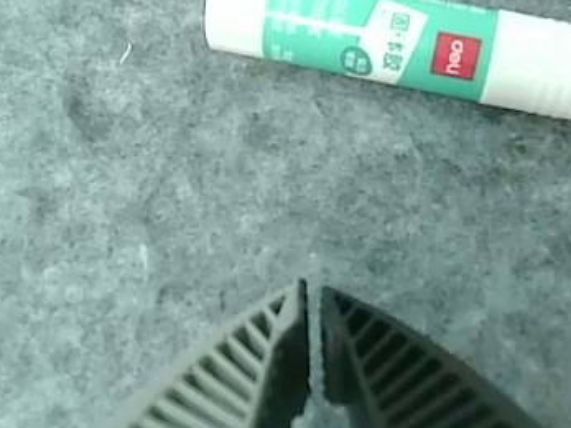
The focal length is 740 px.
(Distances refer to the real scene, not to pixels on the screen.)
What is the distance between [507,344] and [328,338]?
4.5 cm

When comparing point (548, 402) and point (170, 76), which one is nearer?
point (548, 402)

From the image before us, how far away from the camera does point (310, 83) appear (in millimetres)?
166

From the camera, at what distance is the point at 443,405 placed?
3.88 inches

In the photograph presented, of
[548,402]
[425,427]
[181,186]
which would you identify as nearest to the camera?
[425,427]

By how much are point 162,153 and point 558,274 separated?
0.088 meters

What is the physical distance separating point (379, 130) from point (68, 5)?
7.9 centimetres

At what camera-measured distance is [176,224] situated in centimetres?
16.0

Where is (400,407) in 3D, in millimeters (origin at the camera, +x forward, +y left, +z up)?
(99, -15, -26)

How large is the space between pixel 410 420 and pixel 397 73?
0.254 feet

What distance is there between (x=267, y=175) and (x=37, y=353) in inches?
2.28

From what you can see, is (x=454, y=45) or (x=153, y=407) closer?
(x=153, y=407)

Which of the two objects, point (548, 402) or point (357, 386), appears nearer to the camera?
point (357, 386)

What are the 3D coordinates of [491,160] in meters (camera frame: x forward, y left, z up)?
(0.156, -0.044, 0.011)

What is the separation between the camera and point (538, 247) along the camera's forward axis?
0.492ft

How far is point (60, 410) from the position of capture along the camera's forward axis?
15.2 cm

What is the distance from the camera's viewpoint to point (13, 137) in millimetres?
170

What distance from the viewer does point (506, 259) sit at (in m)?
0.150

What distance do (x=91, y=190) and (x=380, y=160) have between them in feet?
0.204

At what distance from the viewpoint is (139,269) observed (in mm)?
158

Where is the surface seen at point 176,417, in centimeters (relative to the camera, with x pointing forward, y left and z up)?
(9.9, 1.4, -2.6)

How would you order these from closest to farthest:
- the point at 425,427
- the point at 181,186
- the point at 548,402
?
the point at 425,427 < the point at 548,402 < the point at 181,186

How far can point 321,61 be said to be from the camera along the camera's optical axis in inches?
6.03
